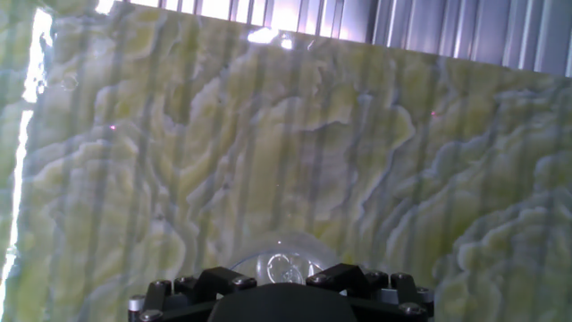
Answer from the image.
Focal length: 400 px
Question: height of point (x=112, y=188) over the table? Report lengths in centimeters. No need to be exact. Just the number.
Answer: 0

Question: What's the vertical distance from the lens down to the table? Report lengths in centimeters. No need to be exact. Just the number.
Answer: 46

